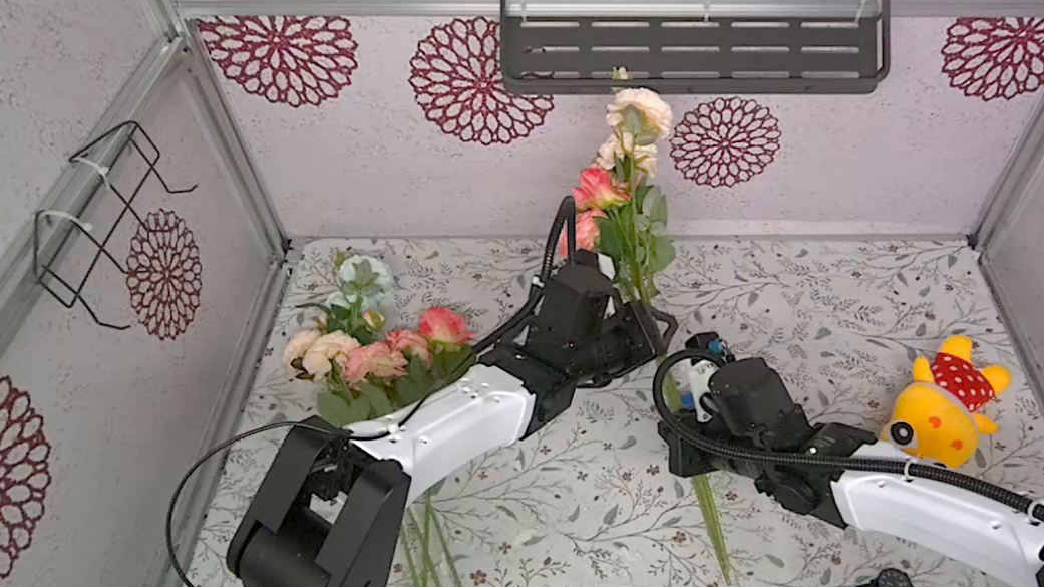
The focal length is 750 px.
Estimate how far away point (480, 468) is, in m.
0.980
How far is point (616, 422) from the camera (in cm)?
102.3
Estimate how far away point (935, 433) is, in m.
0.931
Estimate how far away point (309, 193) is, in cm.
120.3
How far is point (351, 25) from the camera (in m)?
0.985
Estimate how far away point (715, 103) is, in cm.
110.3
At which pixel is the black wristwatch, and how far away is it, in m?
(894, 585), 0.873 m
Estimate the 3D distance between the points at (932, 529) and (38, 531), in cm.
83.8
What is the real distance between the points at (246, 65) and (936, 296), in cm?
107.5
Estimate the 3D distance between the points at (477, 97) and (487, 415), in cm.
62.1
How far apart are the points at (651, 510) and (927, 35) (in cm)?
72.8
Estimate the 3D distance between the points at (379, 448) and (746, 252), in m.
0.838
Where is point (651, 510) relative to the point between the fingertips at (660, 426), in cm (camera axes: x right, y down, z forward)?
-0.7, 11.3, 5.3
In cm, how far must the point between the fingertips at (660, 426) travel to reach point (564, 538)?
18.6
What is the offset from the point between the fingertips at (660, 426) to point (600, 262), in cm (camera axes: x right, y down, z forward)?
-7.1, -19.3, -2.7
